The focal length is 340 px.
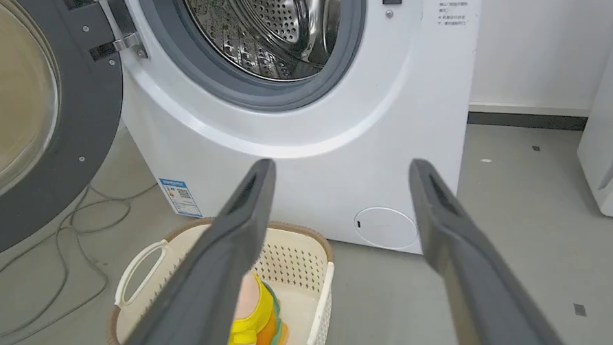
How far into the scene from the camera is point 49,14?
0.438 meters

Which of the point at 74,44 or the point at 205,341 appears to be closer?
the point at 205,341

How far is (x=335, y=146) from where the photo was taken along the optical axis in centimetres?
52.1

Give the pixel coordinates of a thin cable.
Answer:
(68, 221)

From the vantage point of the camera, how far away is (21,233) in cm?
50.9

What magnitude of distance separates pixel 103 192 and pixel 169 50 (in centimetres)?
63.3

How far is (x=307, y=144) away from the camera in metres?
0.557

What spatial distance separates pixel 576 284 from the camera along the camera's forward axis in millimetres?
550

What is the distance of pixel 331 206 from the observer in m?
0.614

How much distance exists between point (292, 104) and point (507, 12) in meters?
0.603

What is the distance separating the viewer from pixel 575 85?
30.44 inches

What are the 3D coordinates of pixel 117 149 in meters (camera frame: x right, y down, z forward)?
(-0.633, -0.080, 1.180)

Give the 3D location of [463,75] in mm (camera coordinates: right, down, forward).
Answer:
(186, -115, 381)

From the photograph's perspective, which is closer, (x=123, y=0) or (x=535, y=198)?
(x=123, y=0)

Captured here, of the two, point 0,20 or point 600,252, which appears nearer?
point 0,20

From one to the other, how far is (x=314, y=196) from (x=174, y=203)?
36.4 centimetres

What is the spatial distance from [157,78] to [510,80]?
826 millimetres

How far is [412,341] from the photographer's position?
540 mm
